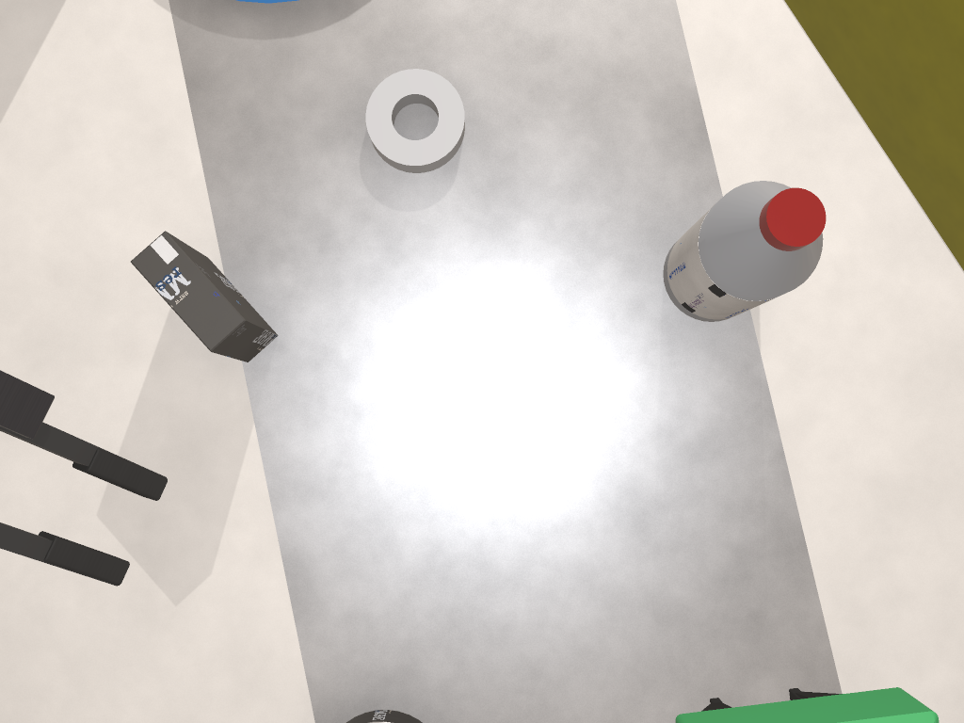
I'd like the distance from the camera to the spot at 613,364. 0.666m.
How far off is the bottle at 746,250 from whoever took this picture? I'd estimate 0.520m.
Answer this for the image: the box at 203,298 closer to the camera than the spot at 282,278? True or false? true
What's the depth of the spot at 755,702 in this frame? The camera is 0.650m from the spot at 755,702.
